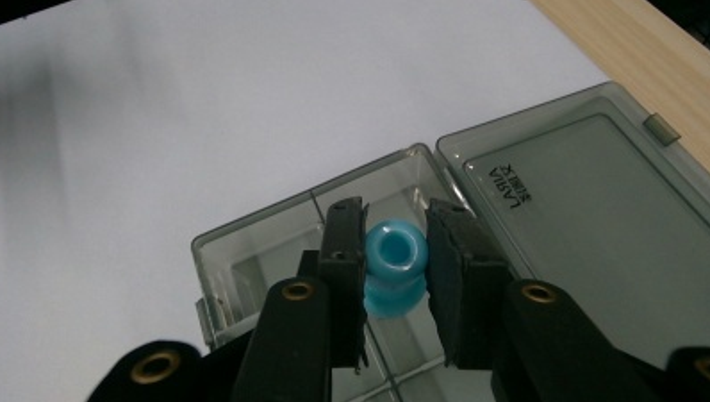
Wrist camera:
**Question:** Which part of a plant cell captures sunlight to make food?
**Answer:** the chloroplast

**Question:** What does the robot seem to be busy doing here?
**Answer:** moving a small piece into or out of a box

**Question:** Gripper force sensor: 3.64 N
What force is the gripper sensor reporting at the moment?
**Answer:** The gripper force sensor reads 3.64 N.

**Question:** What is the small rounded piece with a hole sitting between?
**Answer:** two black gripper fingers

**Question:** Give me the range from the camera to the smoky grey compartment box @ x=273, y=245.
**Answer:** 0.228 m

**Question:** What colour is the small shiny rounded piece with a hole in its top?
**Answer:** It is light blue.

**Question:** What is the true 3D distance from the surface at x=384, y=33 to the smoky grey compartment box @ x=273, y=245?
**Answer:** 0.183 m

